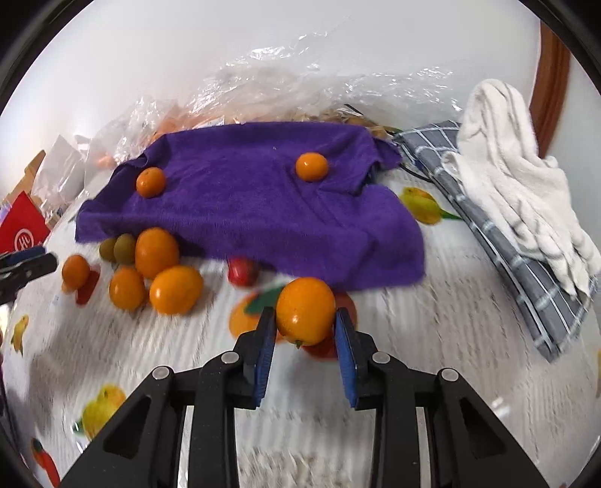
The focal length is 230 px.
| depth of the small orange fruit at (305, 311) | 10.3 cm |
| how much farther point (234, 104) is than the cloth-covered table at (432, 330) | 17.2 cm |
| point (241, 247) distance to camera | 15.9 cm |
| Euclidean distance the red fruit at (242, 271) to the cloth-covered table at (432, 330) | 13.3 cm |
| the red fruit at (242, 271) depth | 14.9 cm |
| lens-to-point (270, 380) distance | 12.0 cm |
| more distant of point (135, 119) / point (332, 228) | Point (135, 119) |
